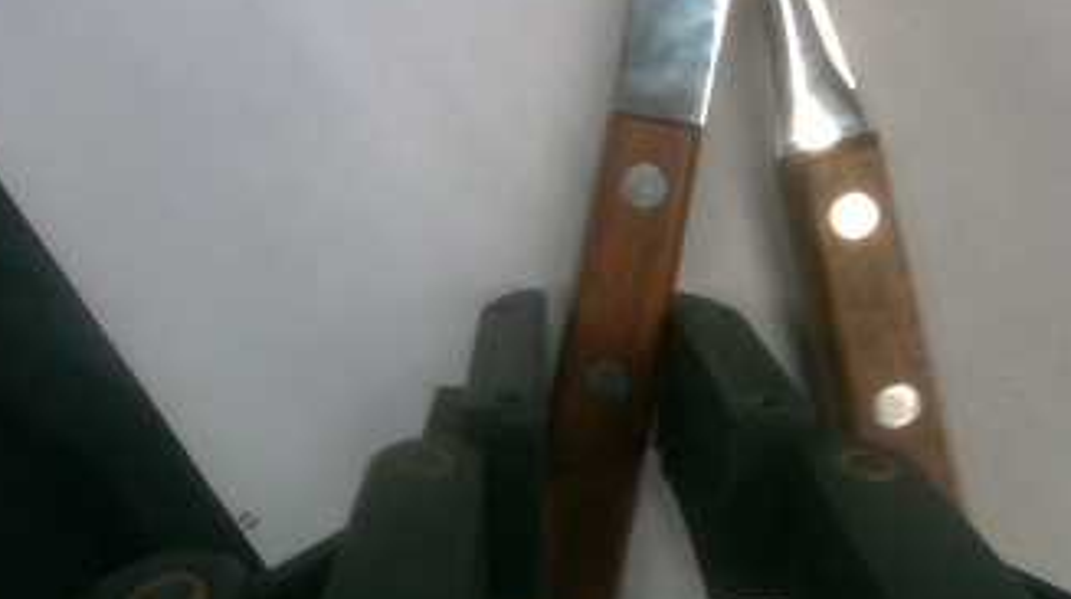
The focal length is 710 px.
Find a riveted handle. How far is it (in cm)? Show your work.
Location: (879, 400)
Edge pixels: (817, 338), (919, 315)
Size in the image = √((919 - 817)² + (338 - 315)²) = 105 px
Actual size ≈ 1.4 cm
Depth = focal length · actual size / size in the image = 710 · 1.4 / 105 = 9.5 cm
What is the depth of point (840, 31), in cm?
10.8
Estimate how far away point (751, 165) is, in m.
0.109
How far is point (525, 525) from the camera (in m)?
0.067
